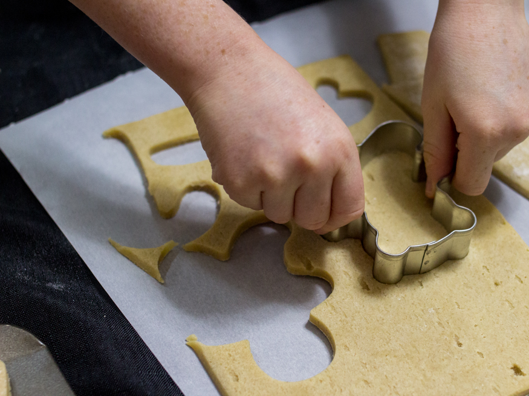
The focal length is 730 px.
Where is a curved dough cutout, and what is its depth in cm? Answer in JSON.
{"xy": [146, 256], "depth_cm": 36.9}
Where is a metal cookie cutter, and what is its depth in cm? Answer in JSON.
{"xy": [439, 212], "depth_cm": 37.4}
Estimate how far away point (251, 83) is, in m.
0.312
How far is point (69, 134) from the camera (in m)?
0.437
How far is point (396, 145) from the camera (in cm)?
41.1
